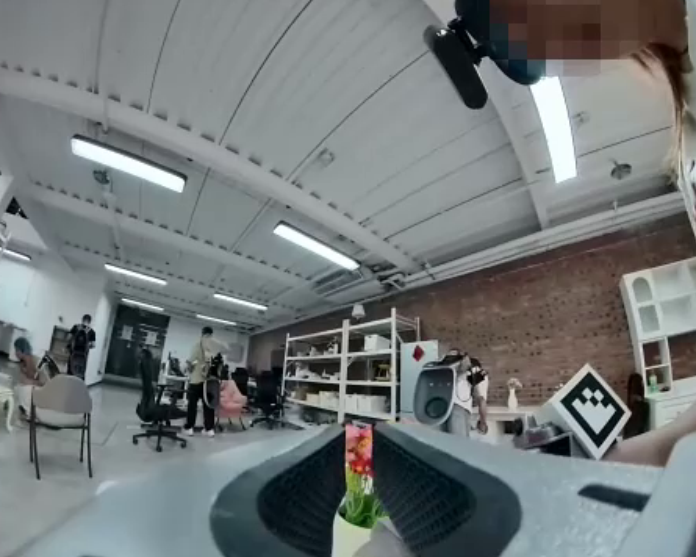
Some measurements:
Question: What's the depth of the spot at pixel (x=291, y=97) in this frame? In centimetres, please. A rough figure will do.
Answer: 162 cm

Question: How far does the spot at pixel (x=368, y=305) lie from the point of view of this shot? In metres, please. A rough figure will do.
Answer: 4.55 m

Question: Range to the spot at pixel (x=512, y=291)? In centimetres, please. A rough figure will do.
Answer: 268 cm

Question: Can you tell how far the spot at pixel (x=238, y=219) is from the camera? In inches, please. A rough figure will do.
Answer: 121 in

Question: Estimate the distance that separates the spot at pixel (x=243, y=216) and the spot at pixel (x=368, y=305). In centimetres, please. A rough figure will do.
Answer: 272 cm

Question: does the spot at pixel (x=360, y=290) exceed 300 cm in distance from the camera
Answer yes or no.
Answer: yes

